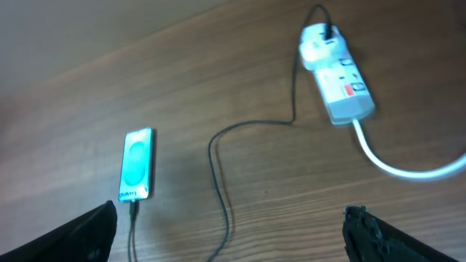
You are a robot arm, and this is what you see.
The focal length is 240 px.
<question>How far away along the pointing direction is the phone from the gripper fingertips? Tell me briefly.</question>
<answer>32.5 cm along the approach axis.</answer>
<question>Could you tell me how far to the left or right the phone is from the fingers? Tell me briefly.</question>
<answer>Estimate: 18.9 cm left.</answer>
